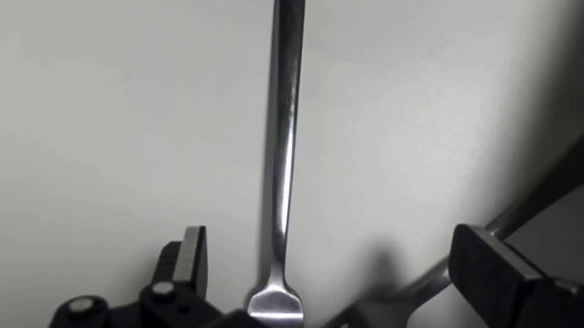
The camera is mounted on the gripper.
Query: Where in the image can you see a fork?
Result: 285,164
